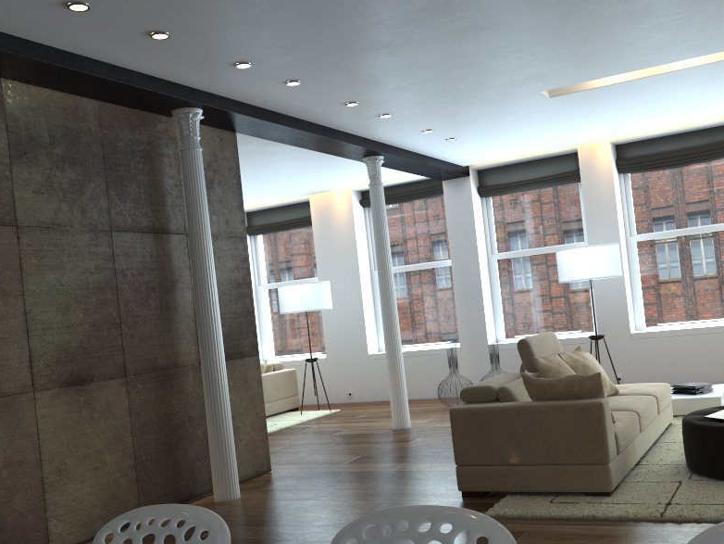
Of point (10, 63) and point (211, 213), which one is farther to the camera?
point (211, 213)

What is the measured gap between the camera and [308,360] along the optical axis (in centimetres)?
1081

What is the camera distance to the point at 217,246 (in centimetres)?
670

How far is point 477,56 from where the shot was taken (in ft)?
19.3

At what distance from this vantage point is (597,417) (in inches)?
189

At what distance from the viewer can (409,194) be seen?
11.4m

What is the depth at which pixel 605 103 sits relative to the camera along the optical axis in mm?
7777

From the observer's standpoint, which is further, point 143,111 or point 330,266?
point 330,266

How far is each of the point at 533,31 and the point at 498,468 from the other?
2.87 m

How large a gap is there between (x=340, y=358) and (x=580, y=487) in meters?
7.06

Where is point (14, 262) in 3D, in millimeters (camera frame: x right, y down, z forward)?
(-2080, -53, 5016)

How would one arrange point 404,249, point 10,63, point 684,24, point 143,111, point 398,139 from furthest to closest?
1. point 404,249
2. point 398,139
3. point 143,111
4. point 684,24
5. point 10,63

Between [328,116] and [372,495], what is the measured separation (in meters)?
3.33

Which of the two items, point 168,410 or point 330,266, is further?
point 330,266

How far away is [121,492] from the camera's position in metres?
5.51

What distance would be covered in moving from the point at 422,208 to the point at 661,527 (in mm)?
7722

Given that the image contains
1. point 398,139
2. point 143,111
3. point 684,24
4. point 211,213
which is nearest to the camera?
point 684,24

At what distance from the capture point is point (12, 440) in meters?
4.85

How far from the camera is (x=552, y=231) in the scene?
10594 millimetres

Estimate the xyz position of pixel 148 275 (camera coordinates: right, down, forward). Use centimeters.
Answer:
(-153, 3, 598)

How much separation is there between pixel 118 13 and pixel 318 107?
258 cm

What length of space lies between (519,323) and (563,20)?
19.6 ft

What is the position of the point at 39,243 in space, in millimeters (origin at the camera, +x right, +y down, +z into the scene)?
(-1999, -176, 5192)
